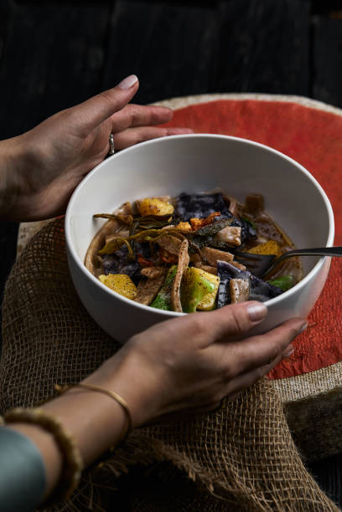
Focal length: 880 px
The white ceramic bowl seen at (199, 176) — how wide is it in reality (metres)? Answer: 0.22
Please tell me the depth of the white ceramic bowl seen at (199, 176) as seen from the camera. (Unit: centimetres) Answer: 77
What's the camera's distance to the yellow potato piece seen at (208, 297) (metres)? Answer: 0.64
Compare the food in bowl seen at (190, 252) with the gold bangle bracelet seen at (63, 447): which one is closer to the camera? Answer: gold bangle bracelet
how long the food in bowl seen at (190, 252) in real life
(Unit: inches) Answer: 7
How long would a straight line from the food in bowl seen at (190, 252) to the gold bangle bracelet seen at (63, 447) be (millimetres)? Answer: 201
